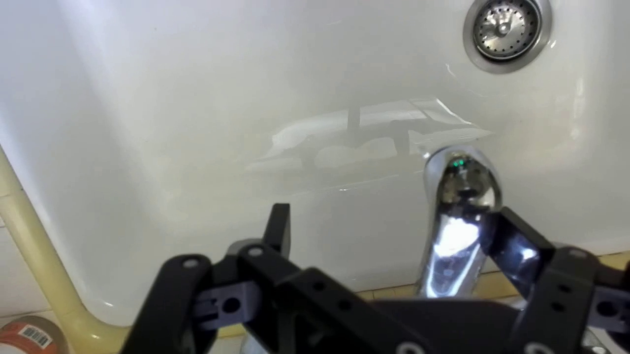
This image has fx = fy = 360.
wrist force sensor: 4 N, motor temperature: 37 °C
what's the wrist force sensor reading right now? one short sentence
the wrist force sensor reads 4 N.
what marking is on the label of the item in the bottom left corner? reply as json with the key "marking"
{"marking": "barcode"}
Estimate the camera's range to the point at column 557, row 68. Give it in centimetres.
48.6 cm
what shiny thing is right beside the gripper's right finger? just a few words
a chrome faucet spout
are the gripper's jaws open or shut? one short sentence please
the gripper's jaws are open.
